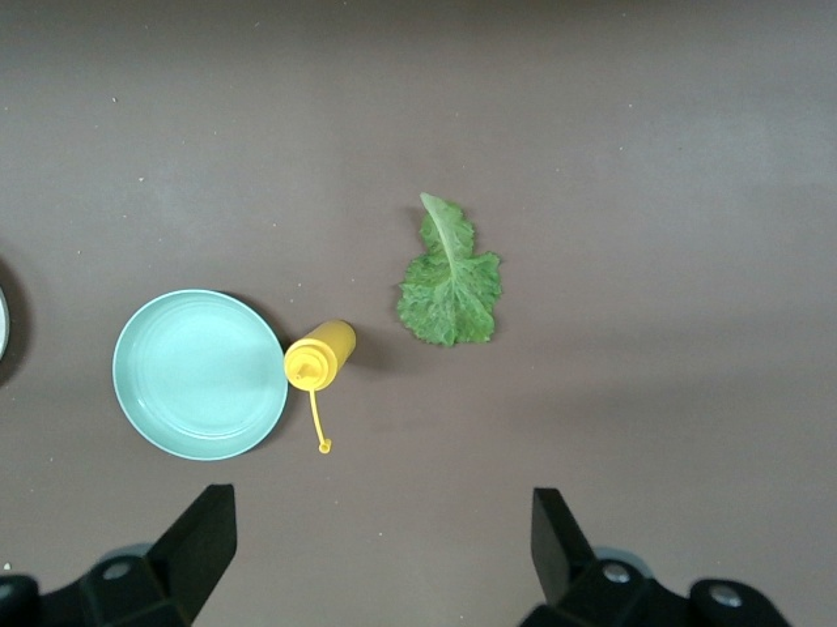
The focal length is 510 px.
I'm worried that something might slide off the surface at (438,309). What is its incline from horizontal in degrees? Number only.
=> 14
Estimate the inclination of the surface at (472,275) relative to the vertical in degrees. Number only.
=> 67
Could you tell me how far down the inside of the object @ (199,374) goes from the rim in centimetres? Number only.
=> 1.8
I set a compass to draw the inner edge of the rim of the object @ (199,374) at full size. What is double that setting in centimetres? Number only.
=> 18.5
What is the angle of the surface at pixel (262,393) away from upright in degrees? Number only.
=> 74
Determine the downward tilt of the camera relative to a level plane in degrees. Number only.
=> 82
